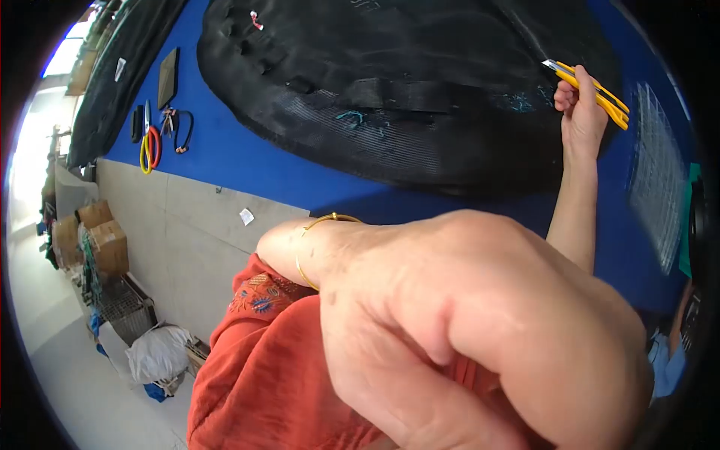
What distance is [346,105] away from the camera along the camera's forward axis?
0.841 feet

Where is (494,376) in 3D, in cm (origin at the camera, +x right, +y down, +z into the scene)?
(6.0, 6.2, 7.3)

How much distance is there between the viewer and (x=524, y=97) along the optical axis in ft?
0.686

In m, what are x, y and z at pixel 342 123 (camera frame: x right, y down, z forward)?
(-0.018, -0.141, 0.267)

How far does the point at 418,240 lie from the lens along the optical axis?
66 mm

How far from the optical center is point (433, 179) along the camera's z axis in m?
0.277

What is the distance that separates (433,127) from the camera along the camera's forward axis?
0.835 ft

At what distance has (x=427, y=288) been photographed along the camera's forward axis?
0.067 meters

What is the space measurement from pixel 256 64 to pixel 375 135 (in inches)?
8.63

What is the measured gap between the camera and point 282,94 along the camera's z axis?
10.35 inches

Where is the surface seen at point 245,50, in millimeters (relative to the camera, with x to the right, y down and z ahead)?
(-180, -296, 245)

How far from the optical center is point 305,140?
282 millimetres

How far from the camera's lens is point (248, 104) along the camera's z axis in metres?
0.268
